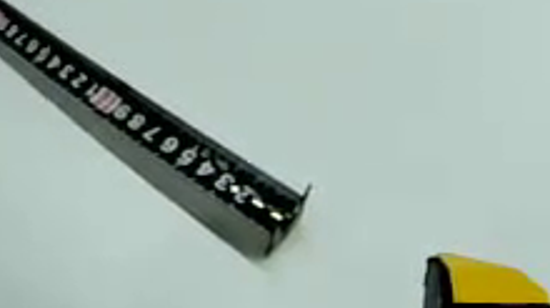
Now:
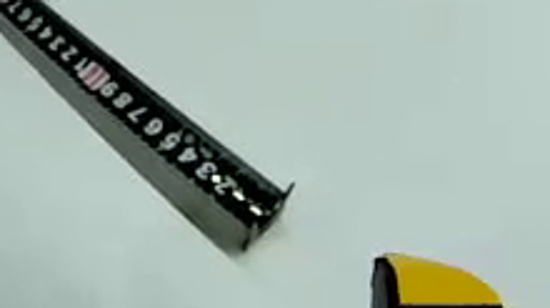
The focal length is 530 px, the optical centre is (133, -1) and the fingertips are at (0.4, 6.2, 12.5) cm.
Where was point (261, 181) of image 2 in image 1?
[279, 187]
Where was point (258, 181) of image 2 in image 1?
[276, 187]
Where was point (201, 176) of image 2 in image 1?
[220, 188]
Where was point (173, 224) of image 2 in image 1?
[193, 234]
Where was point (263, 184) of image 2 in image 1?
[281, 189]
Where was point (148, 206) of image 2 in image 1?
[166, 219]
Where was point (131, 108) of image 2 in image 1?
[145, 129]
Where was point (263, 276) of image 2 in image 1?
[285, 280]
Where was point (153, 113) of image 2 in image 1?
[168, 132]
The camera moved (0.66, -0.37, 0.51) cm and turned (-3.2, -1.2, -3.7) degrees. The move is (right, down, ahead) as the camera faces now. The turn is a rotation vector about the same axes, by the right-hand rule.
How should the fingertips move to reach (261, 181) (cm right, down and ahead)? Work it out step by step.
Same point in image 1: (279, 187)
Lens distortion: too large to triangulate
Estimated depth ≈ 18.9 cm
Right of the camera ≈ 4.9 cm
Down from the camera ≈ 6.9 cm
Offset = (right, down, depth) - fingertips = (4.9, 6.9, 18.9) - (0.4, 6.2, 12.5) = (4.5, 0.7, 6.4) cm
Between the fingers? no
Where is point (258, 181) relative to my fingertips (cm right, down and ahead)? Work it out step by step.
Same point in image 1: (276, 187)
Lens distortion: too large to triangulate
Estimated depth ≈ 18.9 cm
Right of the camera ≈ 4.7 cm
Down from the camera ≈ 6.9 cm
Offset = (right, down, depth) - fingertips = (4.7, 6.9, 18.9) - (0.4, 6.2, 12.5) = (4.3, 0.7, 6.4) cm
Between the fingers? no
